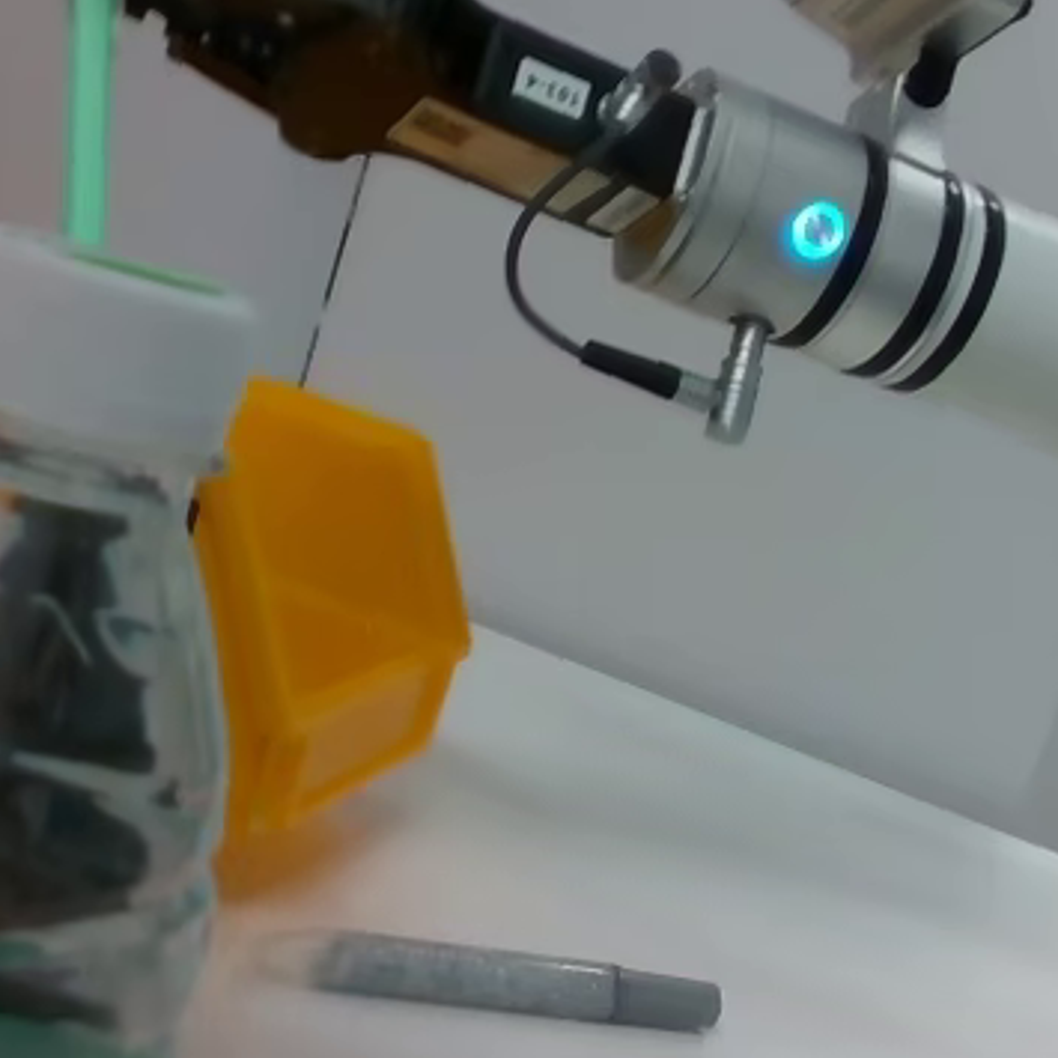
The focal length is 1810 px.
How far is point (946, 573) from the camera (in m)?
0.839
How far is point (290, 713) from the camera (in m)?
0.461
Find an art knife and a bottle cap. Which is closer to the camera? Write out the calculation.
Art knife: pixel (490, 979), depth: about 46.9 cm
Bottle cap: pixel (87, 326), depth: about 18.4 cm
Depths: 18.4 < 46.9
Closer: bottle cap
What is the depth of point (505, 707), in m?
0.759
